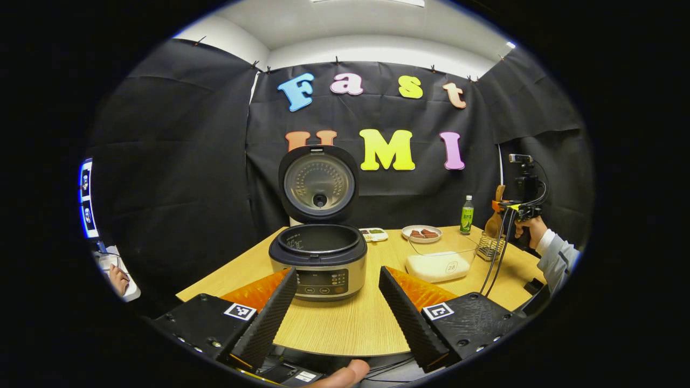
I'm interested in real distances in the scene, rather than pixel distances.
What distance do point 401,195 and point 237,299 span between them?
1.05 metres

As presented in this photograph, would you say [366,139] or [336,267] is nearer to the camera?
[336,267]

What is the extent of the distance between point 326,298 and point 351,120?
106.1 cm

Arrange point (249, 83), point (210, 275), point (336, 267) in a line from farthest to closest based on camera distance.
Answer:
point (249, 83) > point (210, 275) > point (336, 267)

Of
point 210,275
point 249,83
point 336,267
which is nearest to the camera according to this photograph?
point 336,267

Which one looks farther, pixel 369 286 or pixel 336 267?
pixel 369 286

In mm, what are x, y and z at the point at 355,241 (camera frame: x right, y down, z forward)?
(24, 119, 378)

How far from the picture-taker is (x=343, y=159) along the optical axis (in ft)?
1.46

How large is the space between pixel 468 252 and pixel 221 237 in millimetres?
1123

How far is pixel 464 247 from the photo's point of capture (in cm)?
56.1

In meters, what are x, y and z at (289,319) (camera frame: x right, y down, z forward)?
(-0.114, 0.292, 0.252)

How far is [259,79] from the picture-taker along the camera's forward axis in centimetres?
90.3

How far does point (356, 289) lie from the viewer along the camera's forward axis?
1.086 feet

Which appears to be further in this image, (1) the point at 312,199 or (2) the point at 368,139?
(2) the point at 368,139

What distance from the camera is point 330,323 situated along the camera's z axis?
0.25 m

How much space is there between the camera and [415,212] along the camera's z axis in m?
1.04

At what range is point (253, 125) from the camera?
3.130 ft

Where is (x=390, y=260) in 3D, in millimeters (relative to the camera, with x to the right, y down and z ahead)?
(159, 254, 546)

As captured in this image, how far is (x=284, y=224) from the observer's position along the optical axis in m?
1.05

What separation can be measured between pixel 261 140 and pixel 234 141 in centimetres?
18.9

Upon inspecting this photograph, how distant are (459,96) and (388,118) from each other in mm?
692

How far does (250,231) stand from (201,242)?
369 millimetres

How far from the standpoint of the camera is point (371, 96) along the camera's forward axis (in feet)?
3.19
